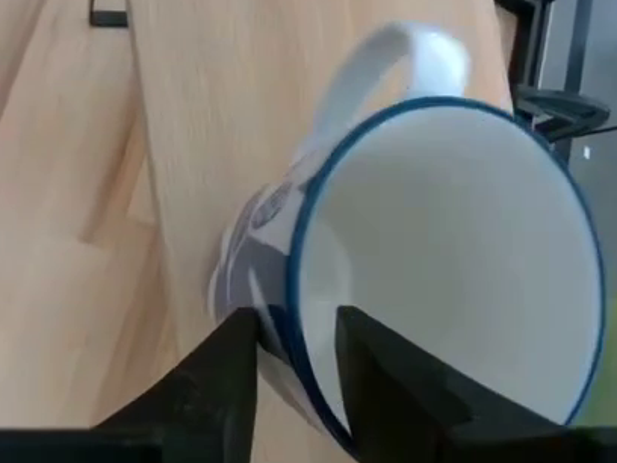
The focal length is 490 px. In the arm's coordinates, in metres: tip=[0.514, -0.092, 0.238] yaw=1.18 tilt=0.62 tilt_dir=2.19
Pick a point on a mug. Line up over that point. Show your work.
Mug: pixel (421, 223)
Going straight down, the gripper lands at: (198, 321)
Offset right in the picture ~ 0.050 m
Offset up in the picture ~ 0.030 m
Picture right, in the arm's axes = (cos(yaw), sin(yaw)) = (cos(1.18), sin(1.18)) = (0.381, 0.925)
Picture up, in the arm's axes = (-sin(yaw), cos(yaw)) = (-0.925, 0.381)
Move = offset right * picture right + offset up * picture up = 0.050 * (0.381, 0.925) + 0.030 * (-0.925, 0.381) = (-0.009, 0.058) m
Goal = tip + move = (0.514, -0.092) + (-0.009, 0.058) = (0.505, -0.034) m
Length of the move = sqrt((-0.009)**2 + 0.058**2) = 0.059 m
Lined up before the move (within 0.02 m)? 0.059 >= 0.02, so no
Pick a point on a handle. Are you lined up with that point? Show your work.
Handle: pixel (437, 83)
Going straight down, the gripper lands at: (198, 321)
Offset right in the picture ~ 0.032 m
Offset up in the picture ~ 0.058 m
Picture right, in the arm's axes = (cos(yaw), sin(yaw)) = (cos(1.18), sin(1.18)) = (0.381, 0.925)
Picture up, in the arm's axes = (-sin(yaw), cos(yaw)) = (-0.925, 0.381)
Move = offset right * picture right + offset up * picture up = 0.032 * (0.381, 0.925) + 0.058 * (-0.925, 0.381) = (-0.041, 0.052) m
Goal = tip + move = (0.514, -0.092) + (-0.041, 0.052) = (0.473, -0.040) m
Length of the move = sqrt((-0.041)**2 + 0.052**2) = 0.066 m
Lined up (within 0.02 m)? 0.066 >= 0.02, so no
